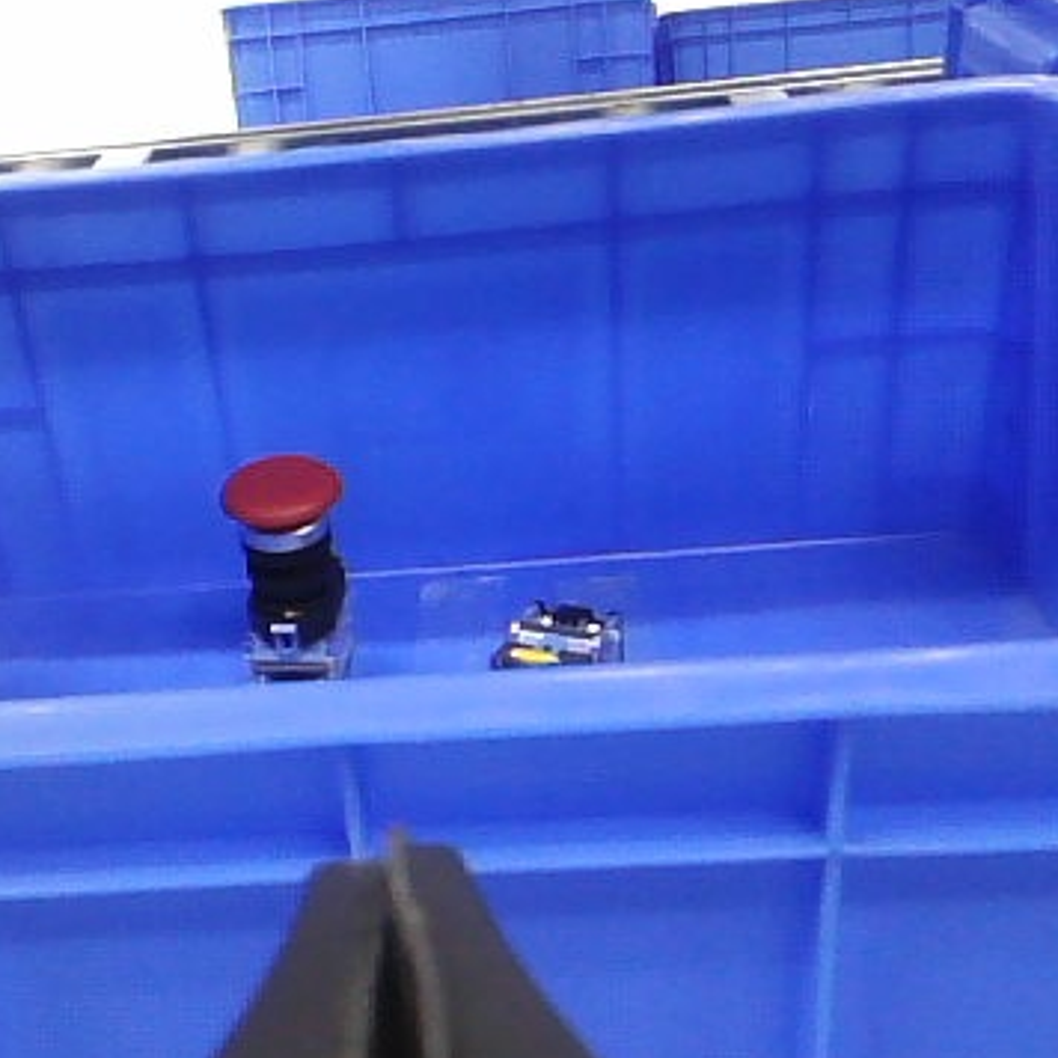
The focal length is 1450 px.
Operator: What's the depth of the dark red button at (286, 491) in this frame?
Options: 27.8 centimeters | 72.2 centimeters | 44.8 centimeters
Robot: 44.8 centimeters
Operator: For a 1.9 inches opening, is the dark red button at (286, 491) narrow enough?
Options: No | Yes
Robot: Yes
